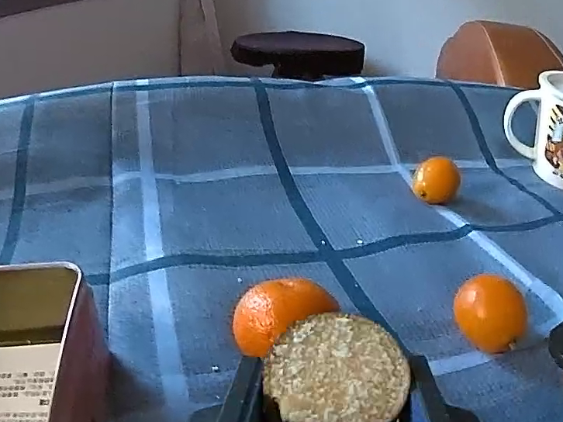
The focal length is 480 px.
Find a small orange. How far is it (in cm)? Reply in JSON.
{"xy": [269, 305], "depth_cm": 19.2}
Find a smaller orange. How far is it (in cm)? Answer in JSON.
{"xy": [437, 178], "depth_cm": 34.9}
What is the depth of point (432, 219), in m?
0.333
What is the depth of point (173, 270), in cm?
25.2
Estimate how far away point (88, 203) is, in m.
0.306
